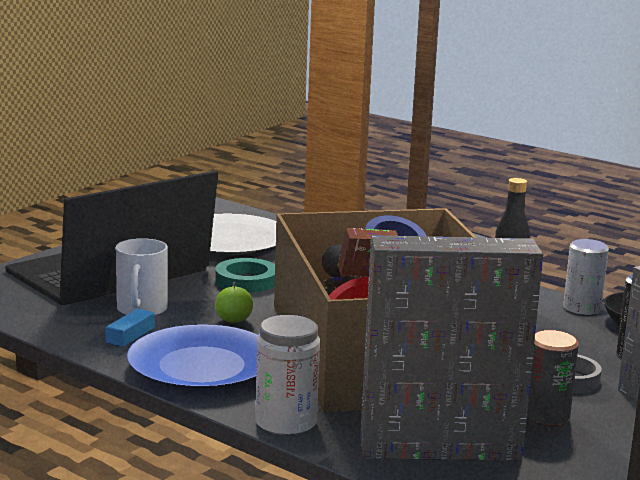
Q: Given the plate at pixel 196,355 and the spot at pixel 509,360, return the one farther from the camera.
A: the plate at pixel 196,355
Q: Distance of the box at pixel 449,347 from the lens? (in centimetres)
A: roughly 153 centimeters
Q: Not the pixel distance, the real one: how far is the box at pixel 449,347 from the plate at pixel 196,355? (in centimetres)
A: roughly 49 centimeters
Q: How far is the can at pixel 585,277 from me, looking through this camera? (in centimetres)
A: roughly 206 centimeters
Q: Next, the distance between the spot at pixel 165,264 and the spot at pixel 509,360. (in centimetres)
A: roughly 70 centimeters
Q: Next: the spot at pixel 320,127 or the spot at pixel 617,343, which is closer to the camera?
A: the spot at pixel 617,343
